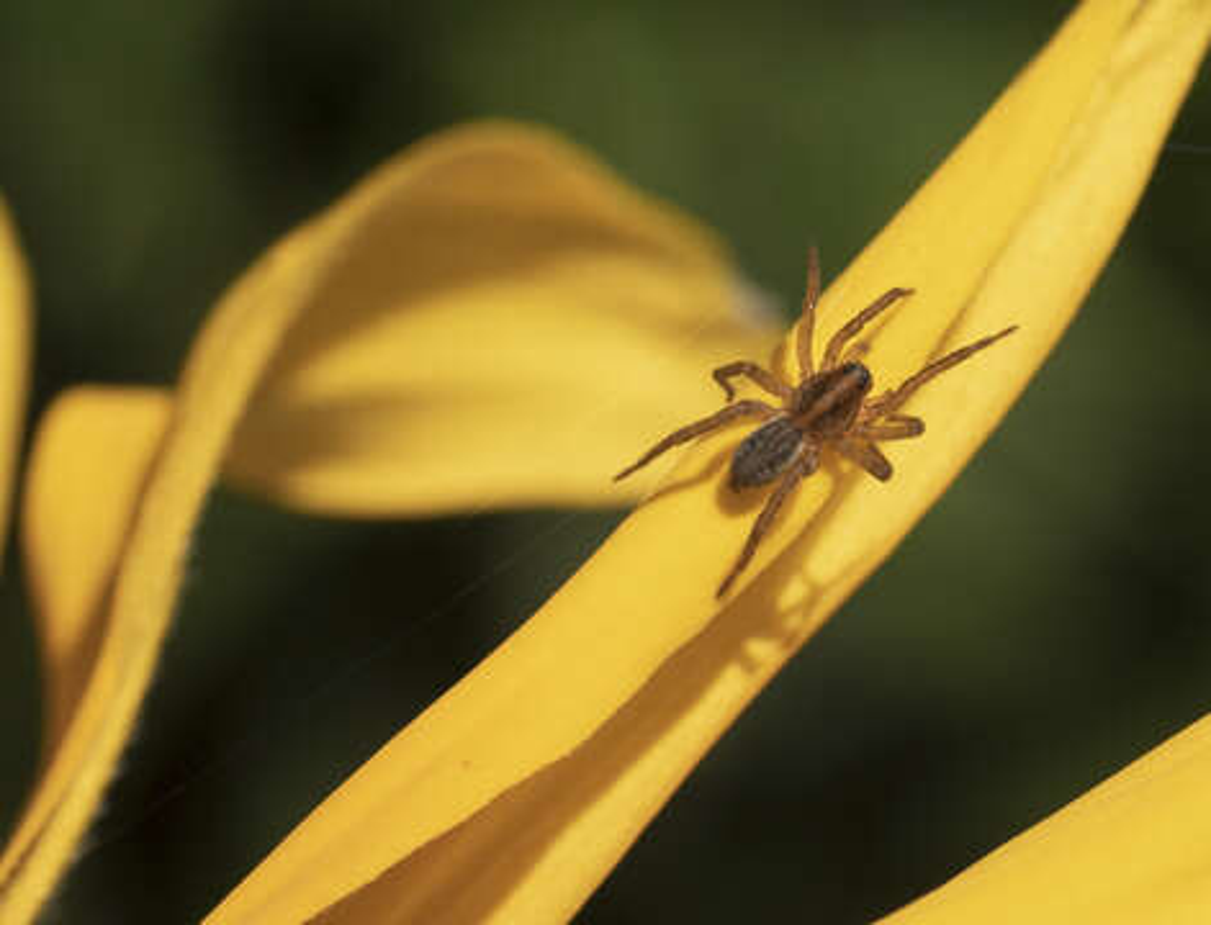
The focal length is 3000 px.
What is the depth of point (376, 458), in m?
0.112
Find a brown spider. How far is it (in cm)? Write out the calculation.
Position in the image: (811, 412)
Opposite edges: (615, 479), (1011, 330)
Size in pixels = √((1011 − 615)² + (479 − 330)²) = 423 px
Actual size ≈ 1.4 cm
Depth = focal length × actual size / size in pixels = 3000 × 1.4 / 423 = 9.9 cm
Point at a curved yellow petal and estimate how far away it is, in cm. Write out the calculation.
Position in the image: (494, 345)
Opposite edges: (227, 463), (716, 247)
Size in pixels = √((716 − 227)² + (463 − 247)²) = 535 px
Actual size ≈ 2.0 cm
Depth = focal length × actual size / size in pixels = 3000 × 2.0 / 535 = 11.2 cm
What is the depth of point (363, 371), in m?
0.110
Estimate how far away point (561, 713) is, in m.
0.082
